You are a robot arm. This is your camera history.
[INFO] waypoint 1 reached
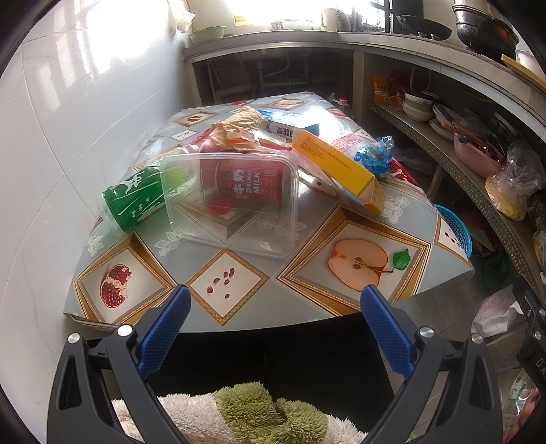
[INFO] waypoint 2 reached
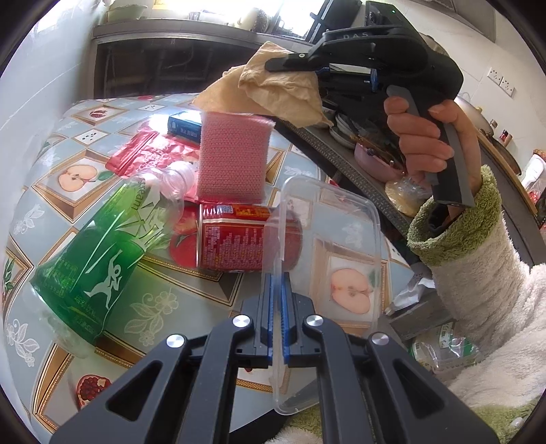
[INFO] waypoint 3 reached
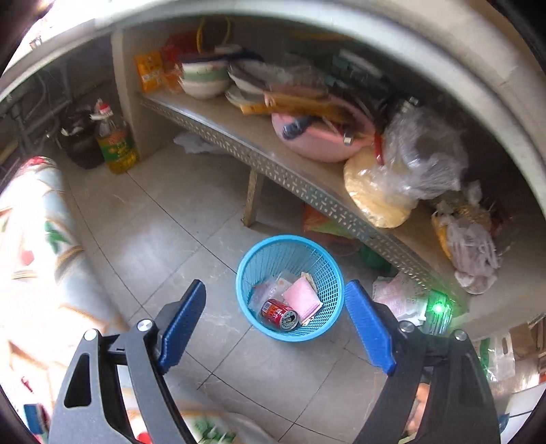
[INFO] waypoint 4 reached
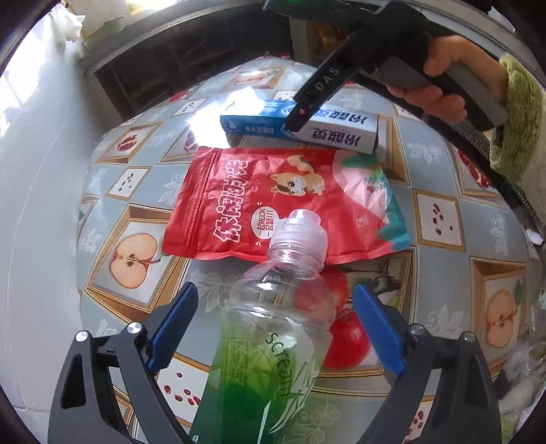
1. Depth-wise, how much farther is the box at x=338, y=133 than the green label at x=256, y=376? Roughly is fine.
5 in
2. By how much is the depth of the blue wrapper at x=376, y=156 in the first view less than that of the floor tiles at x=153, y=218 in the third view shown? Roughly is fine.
15 in
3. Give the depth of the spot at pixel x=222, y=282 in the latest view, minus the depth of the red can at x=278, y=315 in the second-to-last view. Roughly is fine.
-14 in
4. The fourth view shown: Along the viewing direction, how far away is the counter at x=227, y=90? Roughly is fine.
14 in
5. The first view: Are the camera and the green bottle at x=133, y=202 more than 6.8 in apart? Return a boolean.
True
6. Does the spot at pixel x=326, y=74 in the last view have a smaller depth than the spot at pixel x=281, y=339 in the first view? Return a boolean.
True
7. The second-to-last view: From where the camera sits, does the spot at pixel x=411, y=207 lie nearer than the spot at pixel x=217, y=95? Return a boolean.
True
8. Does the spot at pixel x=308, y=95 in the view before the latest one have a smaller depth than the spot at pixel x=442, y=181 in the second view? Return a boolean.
False
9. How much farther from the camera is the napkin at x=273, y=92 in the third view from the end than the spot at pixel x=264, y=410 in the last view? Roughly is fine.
4 in
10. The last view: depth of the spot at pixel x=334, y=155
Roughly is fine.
8 in
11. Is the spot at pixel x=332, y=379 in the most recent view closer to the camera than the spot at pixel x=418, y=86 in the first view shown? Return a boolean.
True
